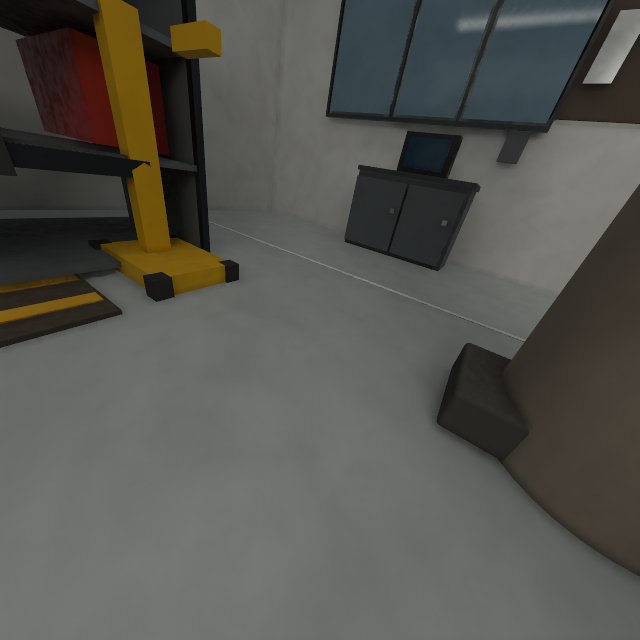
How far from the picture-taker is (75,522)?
1.753ft

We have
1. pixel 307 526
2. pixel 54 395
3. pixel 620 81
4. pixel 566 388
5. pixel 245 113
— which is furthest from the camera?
pixel 245 113

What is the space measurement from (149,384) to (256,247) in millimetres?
1910

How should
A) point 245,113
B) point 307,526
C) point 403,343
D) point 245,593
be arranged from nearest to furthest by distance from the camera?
point 245,593
point 307,526
point 403,343
point 245,113

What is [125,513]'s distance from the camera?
561mm

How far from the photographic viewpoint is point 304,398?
93.4cm

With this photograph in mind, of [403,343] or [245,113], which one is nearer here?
[403,343]

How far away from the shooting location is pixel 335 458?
754 mm

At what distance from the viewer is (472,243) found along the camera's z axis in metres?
3.16

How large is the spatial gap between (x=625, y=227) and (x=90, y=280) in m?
2.24

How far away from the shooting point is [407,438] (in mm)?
858

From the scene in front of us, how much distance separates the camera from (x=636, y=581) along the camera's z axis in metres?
0.61

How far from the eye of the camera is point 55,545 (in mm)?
500

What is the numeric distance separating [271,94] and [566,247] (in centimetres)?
457.9

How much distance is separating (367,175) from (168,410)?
318.4 centimetres

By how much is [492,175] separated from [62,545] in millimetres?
4052

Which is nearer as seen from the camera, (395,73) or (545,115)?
(545,115)

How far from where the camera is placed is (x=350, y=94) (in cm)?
327.9

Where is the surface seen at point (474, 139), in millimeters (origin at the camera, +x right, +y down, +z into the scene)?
(1780, -2080, 2814)

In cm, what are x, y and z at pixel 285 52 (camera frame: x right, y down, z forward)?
(-51.4, -398.4, 363.7)

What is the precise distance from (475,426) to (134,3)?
112.21 inches

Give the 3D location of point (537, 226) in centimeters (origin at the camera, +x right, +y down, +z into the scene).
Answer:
(246.7, -106.0, 277.0)

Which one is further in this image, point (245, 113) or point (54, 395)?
point (245, 113)
